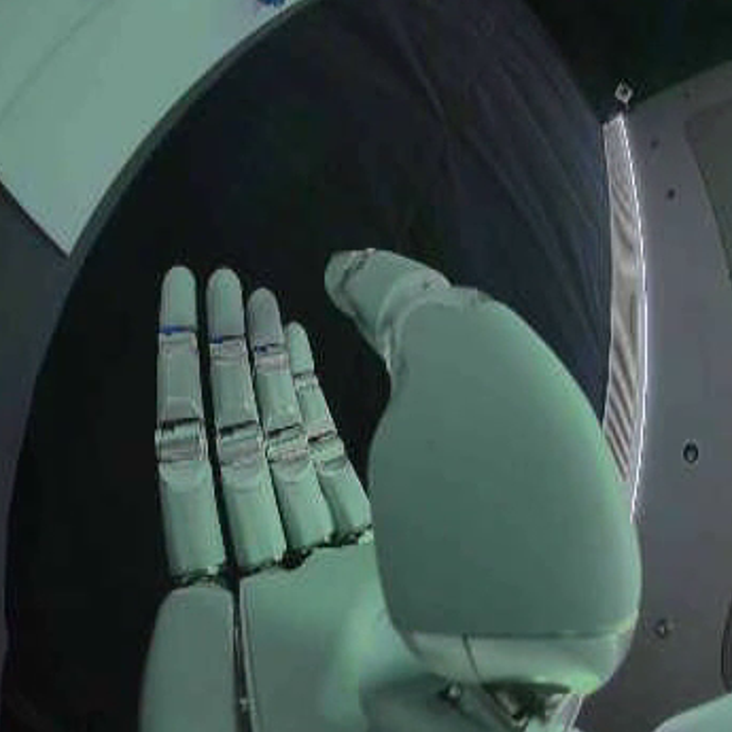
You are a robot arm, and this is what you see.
From the camera, how far is the spot at pixel (618,189)? Measure in feet. 5.4
How far is the spot at pixel (629,366) from me, looking through this camera? Measure in feet. 5.0
Is the gap between the camera and the spot at pixel (631,380) smaller than 2 feet? (yes/no) No
What's the distance to the spot at pixel (189,111) from the camera position? Measure in feet. 0.6
Range to the spot at pixel (629,310)? Measure in feet. 5.2
